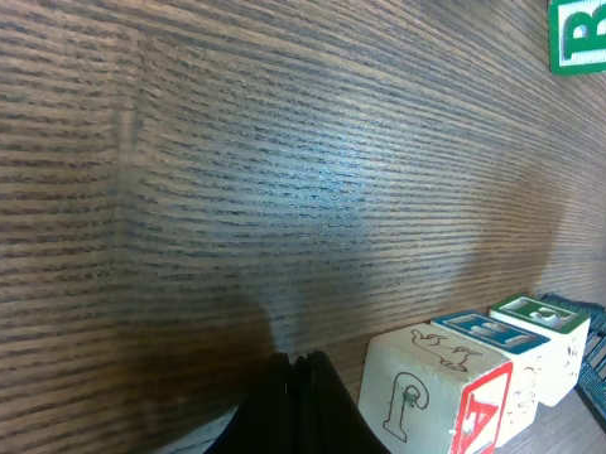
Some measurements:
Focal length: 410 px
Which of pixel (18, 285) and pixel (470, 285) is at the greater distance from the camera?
Pixel (470, 285) is deeper.
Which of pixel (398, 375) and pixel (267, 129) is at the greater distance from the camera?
Pixel (398, 375) is deeper.
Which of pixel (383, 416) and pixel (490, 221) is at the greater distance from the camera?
Pixel (490, 221) is deeper.
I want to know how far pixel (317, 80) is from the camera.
The depth is 9.3 cm.
